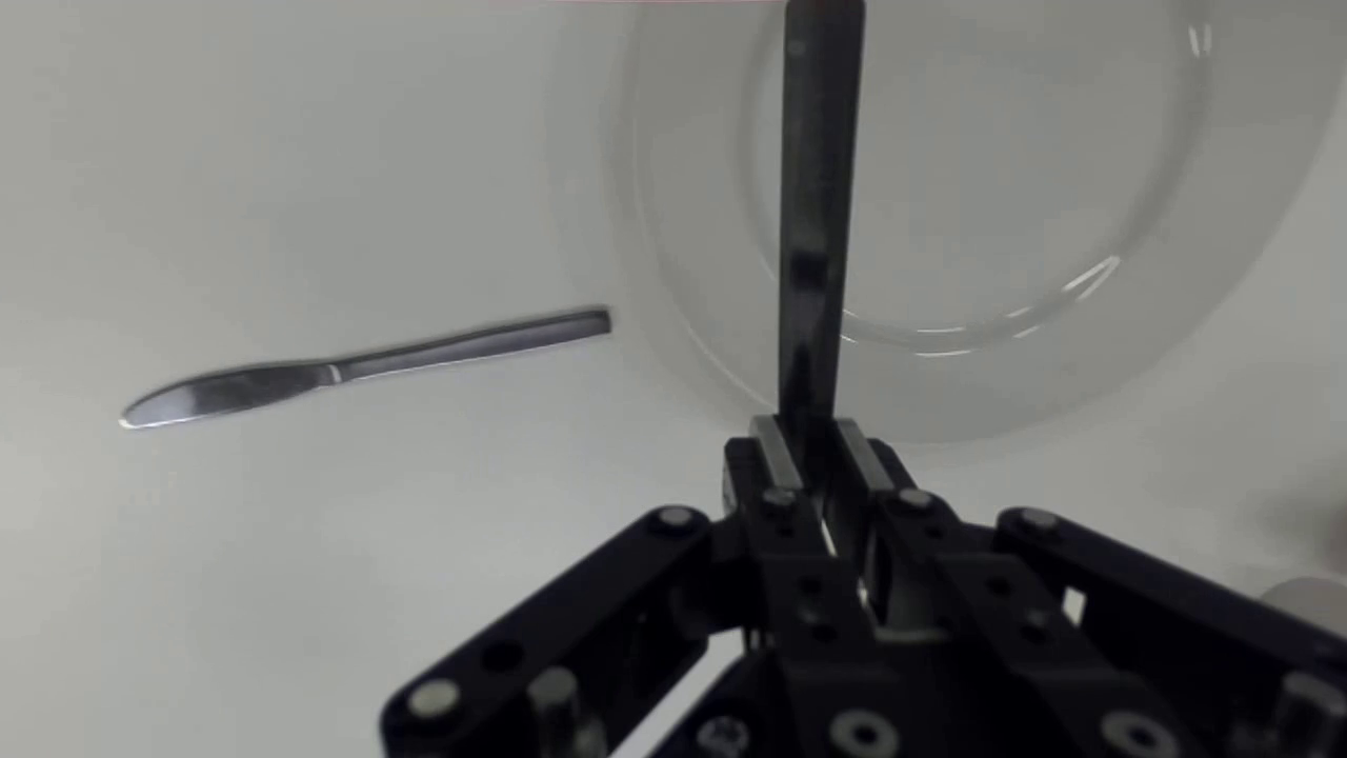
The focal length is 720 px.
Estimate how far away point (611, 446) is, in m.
0.32
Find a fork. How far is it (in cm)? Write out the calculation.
Position in the image: (818, 201)
Opposite edges: (780, 216), (850, 219)
Size in the image = √((850 - 780)² + (219 - 216)²) = 70 px
True size ≈ 1.4 cm
Distance = focal length · true size / size in the image = 720 · 1.4 / 70 = 14.4 cm
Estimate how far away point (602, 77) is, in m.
0.26
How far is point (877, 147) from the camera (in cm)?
27.1
